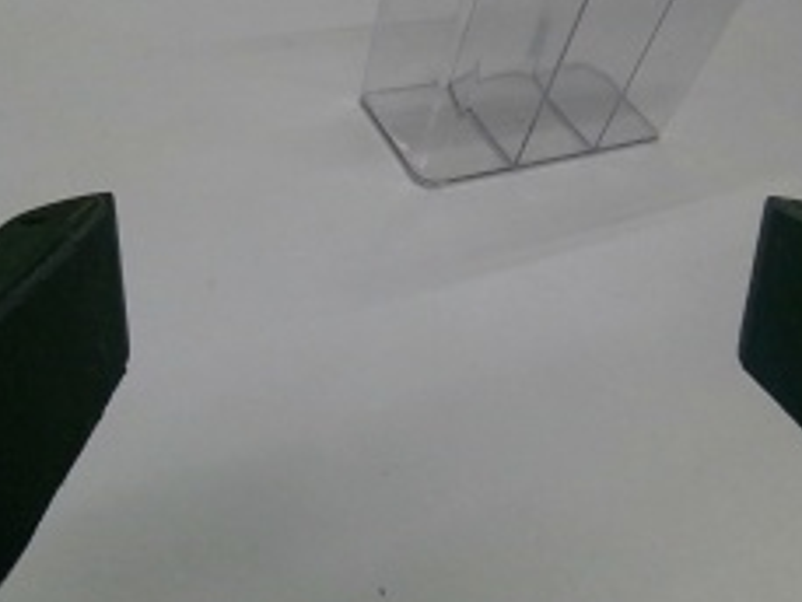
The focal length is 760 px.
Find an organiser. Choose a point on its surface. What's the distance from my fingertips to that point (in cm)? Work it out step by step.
Where the fingertips would meet: at (453, 241), depth ≈ 11.2 cm
Organiser: at (555, 8), depth ≈ 24.7 cm
Forward = object depth - fingertip depth = 24.7 - 11.2 = 13.5 cm
Right of the fingertips ≈ 4.5 cm
Down from the fingertips ≈ -7.3 cm
Total distance = sqrt(forward^2 + right^2 + down^2) = sqrt(13.5^2 + 4.5^2 + (-7.3)^2) = 16.0 cm
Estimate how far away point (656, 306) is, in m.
0.266
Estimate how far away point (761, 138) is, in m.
0.354
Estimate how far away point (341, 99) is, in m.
0.314
